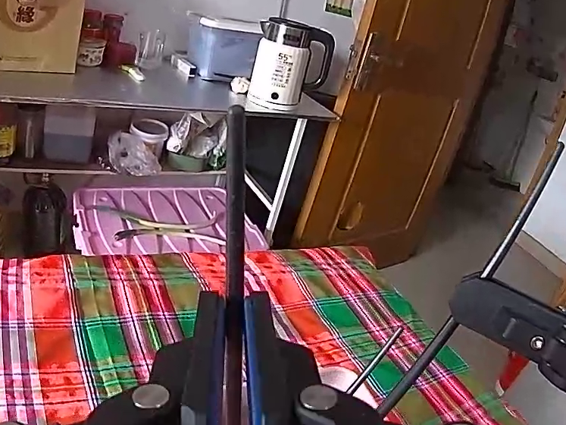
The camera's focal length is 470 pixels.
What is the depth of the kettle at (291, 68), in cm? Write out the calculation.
Physical span ≈ 24.2 cm
Edges: (284, 108), (300, 23)
Span in the image = √((300 − 284)² + (108 − 23)²) = 86 px
Depth = focal length × physical span ÷ span in the image = 470 × 24.2 ÷ 86 = 132.3 cm
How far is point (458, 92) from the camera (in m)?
1.70
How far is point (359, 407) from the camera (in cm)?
7.5
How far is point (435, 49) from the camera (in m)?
1.48
